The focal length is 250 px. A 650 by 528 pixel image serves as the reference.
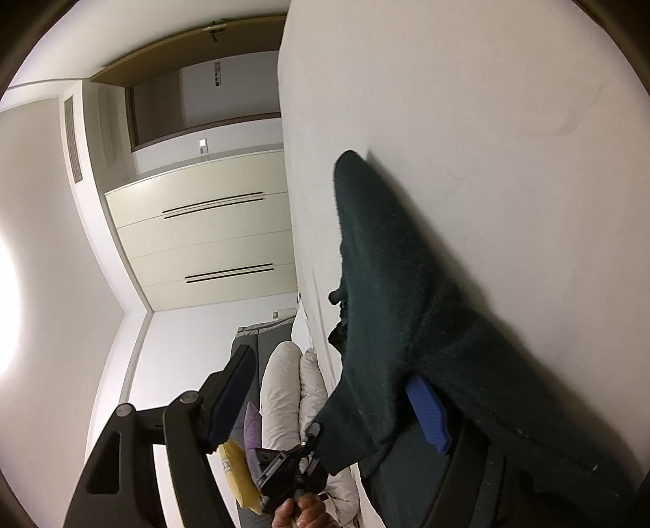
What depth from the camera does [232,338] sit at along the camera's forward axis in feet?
7.51

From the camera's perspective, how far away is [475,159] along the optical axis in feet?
0.23

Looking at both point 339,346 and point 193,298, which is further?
point 193,298

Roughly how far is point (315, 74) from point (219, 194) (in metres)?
2.04

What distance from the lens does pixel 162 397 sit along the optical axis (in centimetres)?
169.3

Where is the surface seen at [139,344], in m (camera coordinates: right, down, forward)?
(-2.053, 0.690, 2.102)

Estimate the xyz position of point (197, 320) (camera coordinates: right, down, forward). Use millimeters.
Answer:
(-1436, 426, 2466)

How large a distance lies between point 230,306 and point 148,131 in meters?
2.63

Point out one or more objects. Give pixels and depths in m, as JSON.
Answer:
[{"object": "bed", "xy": [508, 122], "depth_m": 0.050}, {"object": "cream wardrobe", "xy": [211, 244], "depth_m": 2.235}]

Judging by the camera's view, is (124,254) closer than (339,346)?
No

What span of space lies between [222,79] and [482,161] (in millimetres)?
3488

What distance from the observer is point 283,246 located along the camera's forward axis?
245.3 centimetres

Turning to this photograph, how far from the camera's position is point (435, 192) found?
102mm

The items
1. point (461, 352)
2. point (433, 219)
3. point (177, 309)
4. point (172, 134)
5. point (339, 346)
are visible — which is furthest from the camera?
point (177, 309)

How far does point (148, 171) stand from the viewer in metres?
2.03

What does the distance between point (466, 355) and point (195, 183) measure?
2338 mm

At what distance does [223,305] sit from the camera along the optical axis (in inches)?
104.39

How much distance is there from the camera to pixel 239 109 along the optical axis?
244.4 cm
